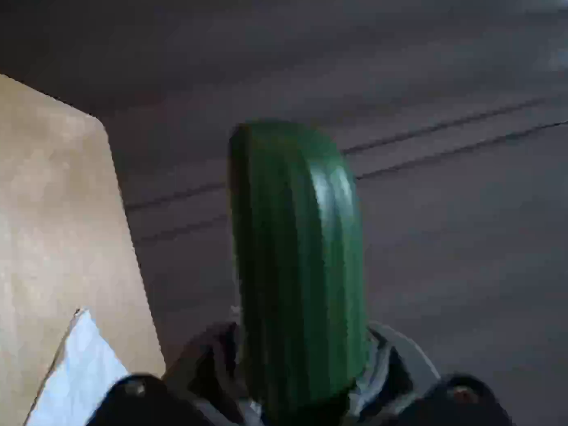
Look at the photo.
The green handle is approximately 3 cm in width.
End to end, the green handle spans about 6 cm.
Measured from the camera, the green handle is 8 cm away.
